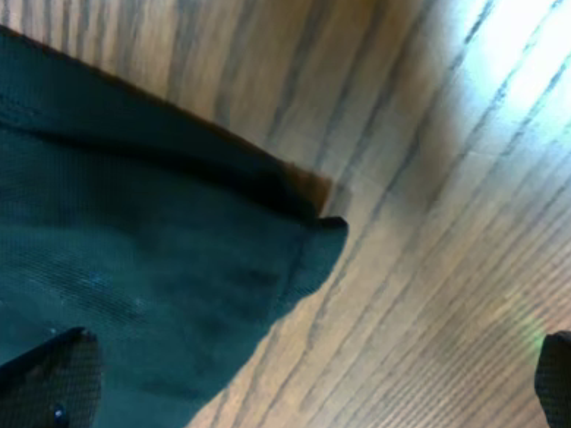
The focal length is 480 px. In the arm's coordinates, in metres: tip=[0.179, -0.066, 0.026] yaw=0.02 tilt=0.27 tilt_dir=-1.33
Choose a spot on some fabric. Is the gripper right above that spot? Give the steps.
Fabric: pixel (65, 210)
Where the gripper would land: (312, 237)
Error right in the image ~ -0.059 m
Error up in the image ~ 0.009 m
Image right, in the arm's axes = (cos(yaw), sin(yaw)) = (cos(0.02), sin(0.02)) = (1.000, 0.020)
Image up, in the arm's axes = (-sin(yaw), cos(yaw)) = (-0.020, 1.000)
Move = error right * image right + error up * image up = -0.059 * (1.000, 0.020) + 0.009 * (-0.020, 1.000) = (-0.059, 0.008) m
Target = tip + move = (0.179, -0.066) + (-0.059, 0.008) = (0.120, -0.058) m
Distance to move = sqrt((-0.059)**2 + 0.008**2) = 0.060 m
Lined up (within 0.02 m)? 0.060 >= 0.02, so no
